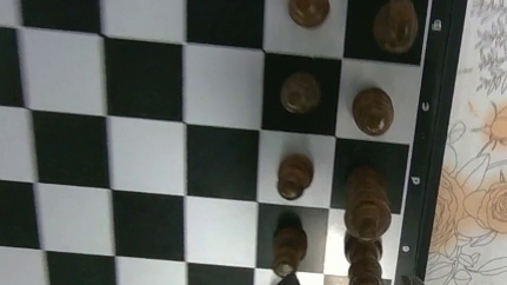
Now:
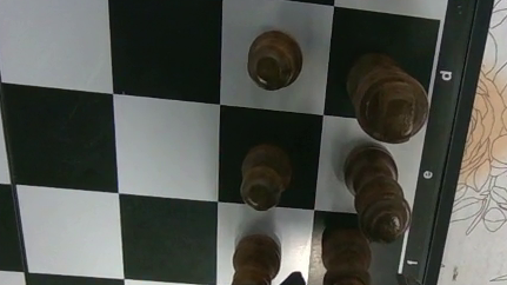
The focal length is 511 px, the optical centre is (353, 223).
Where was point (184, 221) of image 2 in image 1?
[231, 281]
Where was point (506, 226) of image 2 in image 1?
[471, 283]
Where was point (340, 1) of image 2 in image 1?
[339, 134]
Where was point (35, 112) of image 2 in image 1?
[133, 208]
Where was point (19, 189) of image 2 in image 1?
[118, 258]
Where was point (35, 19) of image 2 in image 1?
[137, 149]
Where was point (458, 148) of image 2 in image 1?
[427, 230]
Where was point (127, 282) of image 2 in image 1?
out of view
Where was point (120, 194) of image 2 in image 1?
[187, 262]
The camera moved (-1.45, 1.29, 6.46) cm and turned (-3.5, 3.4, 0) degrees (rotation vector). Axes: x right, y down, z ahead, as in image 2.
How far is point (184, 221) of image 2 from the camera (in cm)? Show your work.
In image 1: (231, 281)
Lens distortion: small
With the camera's turn undone = (231, 281) rotated by (3.5, -3.4, 0) degrees = (199, 250)
Shift in y = 250 - 221 = 29 px
Pixels from centre = 250 - 223 = 27 px
Depth = (focal length · move down - pixels from centre · move ahead) / shift = (511 · 1.29 - 27 · 6.46) / 29 = (659.19 - 174.42) / 29 = 484.77 / 29 = 16.7 cm
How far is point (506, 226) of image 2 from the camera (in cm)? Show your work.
In image 1: (471, 283)
Lens distortion: small
With the camera's turn undone = (471, 283) rotated by (3.5, -3.4, 0) degrees = (439, 251)
Shift in x = 439 - 506 = -67 px
Pixels from centre = 439 - 353 = 86 px
Depth = (focal length · move right - pixels from centre · move ahead) / shift = (511 · (-1.45) - 86 · 6.46) / (-67) = (-740.95 - 555.56) / (-67) = -1296.51 / (-67) = 19.4 cm
